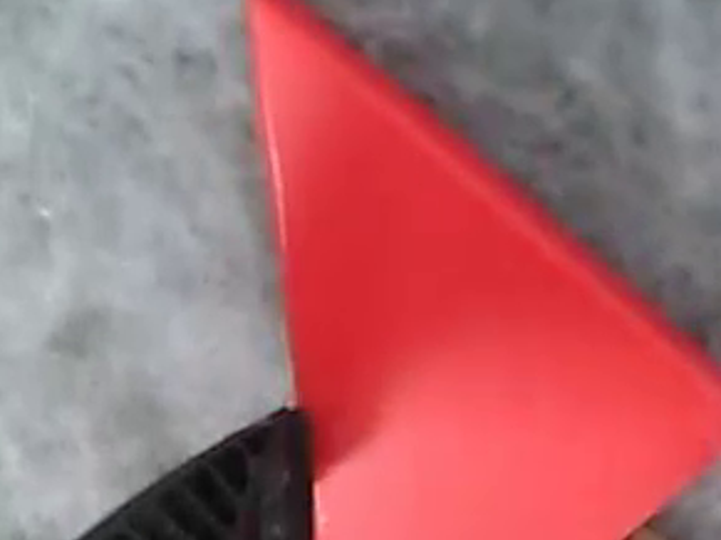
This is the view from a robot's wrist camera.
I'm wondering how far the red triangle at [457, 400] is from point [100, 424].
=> 4.3 centimeters
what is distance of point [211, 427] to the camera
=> 13.2 centimeters
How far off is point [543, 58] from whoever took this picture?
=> 11.1 centimeters
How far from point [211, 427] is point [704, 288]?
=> 5.8 centimeters
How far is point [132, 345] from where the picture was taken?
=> 12.8 centimeters
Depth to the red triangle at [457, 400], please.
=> 12.0 centimeters
